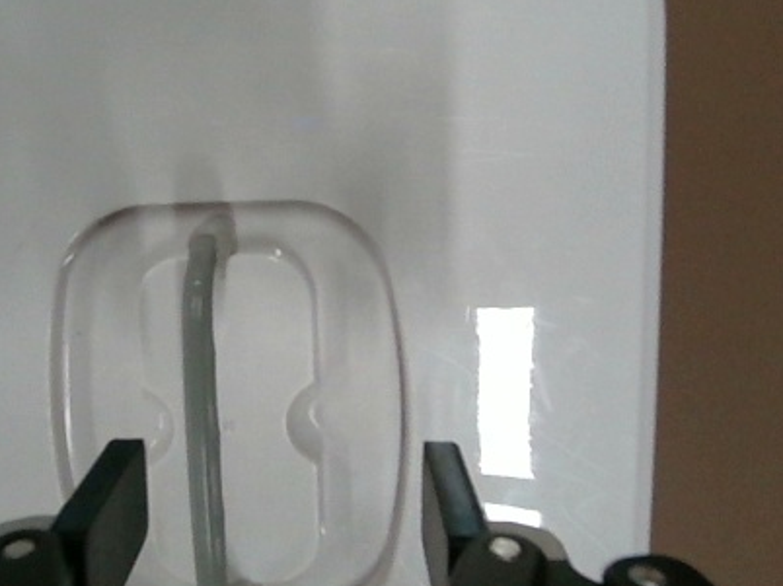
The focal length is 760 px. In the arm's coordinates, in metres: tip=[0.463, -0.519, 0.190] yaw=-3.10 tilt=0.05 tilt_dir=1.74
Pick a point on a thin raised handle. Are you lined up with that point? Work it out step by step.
Thin raised handle: pixel (209, 407)
Going straight down, the gripper lands at: (291, 416)
Error right in the picture ≈ -0.022 m
Error up in the picture ≈ 0.006 m
Picture right, in the arm's axes = (cos(yaw), sin(yaw)) = (cos(-3.10), sin(-3.10)) = (-0.999, -0.042)
Picture up, in the arm's axes = (-sin(yaw), cos(yaw)) = (0.042, -0.999)
Move = error right × picture right + error up × picture up = -0.022 × (-0.999, -0.042) + 0.006 × (0.042, -0.999) = (0.022, -0.005) m
Target = tip + move = (0.463, -0.519) + (0.022, -0.005) = (0.485, -0.524) m
Length of the move = √(0.022² + (-0.005)²) = 0.023 m
Lined up (within 0.02 m)? 0.023 ≥ 0.02, so no
